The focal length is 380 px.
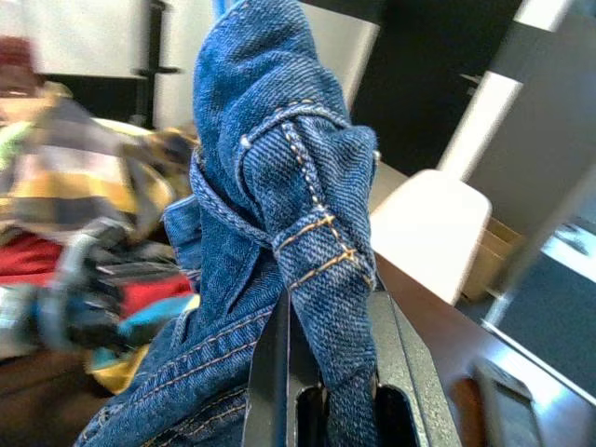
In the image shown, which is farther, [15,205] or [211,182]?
[15,205]

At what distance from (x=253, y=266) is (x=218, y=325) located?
0.02 meters

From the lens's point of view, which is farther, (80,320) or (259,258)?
(80,320)

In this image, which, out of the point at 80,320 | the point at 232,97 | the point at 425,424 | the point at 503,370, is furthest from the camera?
the point at 503,370

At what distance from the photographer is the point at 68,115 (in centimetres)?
42.1

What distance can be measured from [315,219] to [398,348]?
0.03 m

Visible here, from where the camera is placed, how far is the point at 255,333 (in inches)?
4.39

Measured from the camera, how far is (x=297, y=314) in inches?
2.86

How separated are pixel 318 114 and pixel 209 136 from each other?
0.04 m

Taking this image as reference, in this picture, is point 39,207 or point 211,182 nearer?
point 211,182

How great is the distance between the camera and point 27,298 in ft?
1.09

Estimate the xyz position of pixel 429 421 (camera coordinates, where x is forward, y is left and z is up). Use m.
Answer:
(0.061, -0.021, -0.033)

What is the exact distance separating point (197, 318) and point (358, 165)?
86 millimetres

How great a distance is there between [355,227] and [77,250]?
14.99 inches

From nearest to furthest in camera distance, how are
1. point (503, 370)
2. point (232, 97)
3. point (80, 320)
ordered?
point (232, 97) → point (80, 320) → point (503, 370)

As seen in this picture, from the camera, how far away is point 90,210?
45.0 cm

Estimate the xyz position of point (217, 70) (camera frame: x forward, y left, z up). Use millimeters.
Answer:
(103, 22, 41)

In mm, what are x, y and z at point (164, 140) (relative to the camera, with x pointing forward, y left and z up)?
(510, 181, 106)

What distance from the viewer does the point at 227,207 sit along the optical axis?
113 mm

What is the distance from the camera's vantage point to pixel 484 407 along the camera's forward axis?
0.51 m

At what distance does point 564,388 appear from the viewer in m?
0.59

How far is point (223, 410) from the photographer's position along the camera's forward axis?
0.377 ft

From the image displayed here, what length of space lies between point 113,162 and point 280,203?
0.45 metres
